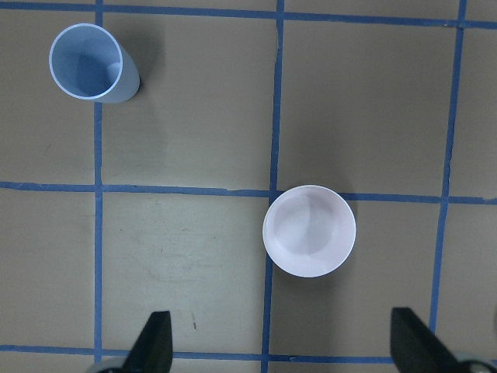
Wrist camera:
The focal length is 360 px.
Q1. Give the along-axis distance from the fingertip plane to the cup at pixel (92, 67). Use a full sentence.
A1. The along-axis distance from the fingertips to the cup at pixel (92, 67) works out to 32.9 centimeters.

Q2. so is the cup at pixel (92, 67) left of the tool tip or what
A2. Yep

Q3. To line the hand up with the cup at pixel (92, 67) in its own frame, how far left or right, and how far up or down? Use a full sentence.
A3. To center the cup at pixel (92, 67) on the tool axis, the gripper moves 22.0 centimeters to the left and 18.0 centimeters up.

